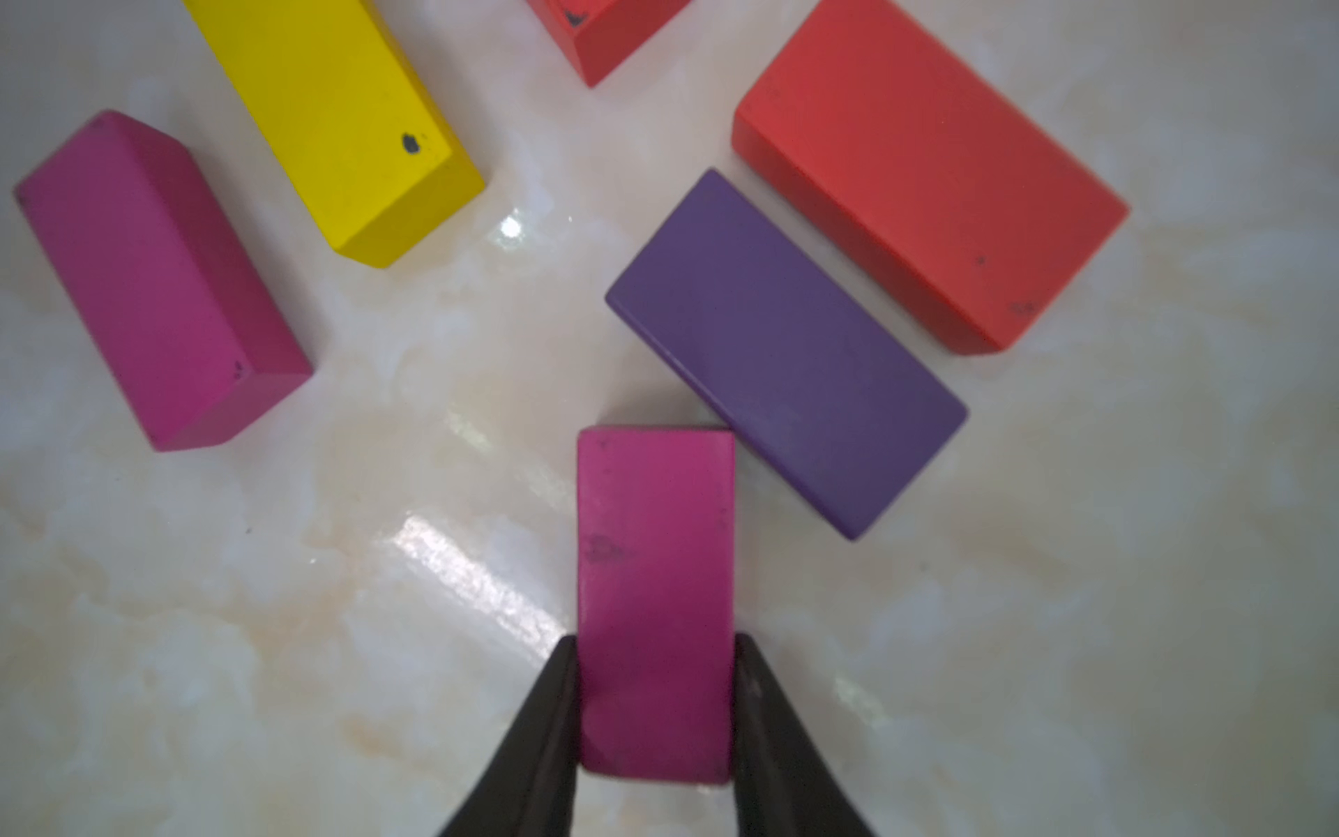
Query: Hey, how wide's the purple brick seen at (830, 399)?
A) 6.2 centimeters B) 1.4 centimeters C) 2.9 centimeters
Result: C) 2.9 centimeters
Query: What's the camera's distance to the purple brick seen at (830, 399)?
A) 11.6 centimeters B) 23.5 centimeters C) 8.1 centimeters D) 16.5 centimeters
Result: C) 8.1 centimeters
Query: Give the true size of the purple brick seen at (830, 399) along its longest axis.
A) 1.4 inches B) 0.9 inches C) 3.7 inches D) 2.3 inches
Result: D) 2.3 inches
